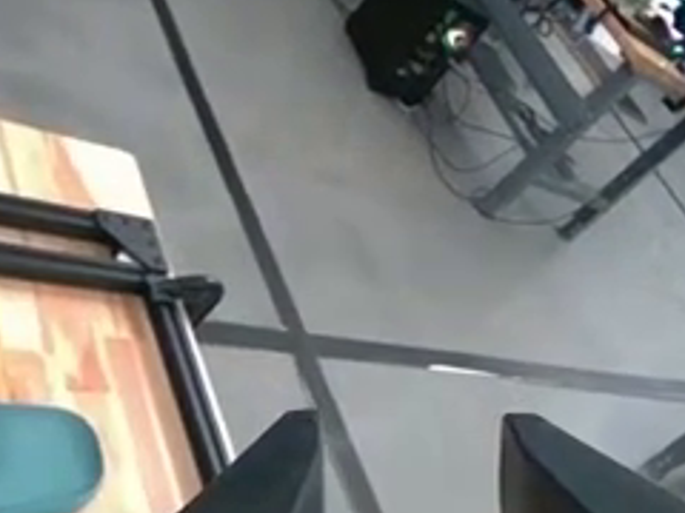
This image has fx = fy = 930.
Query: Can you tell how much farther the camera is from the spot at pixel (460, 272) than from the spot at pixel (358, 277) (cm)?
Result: ~43 cm.
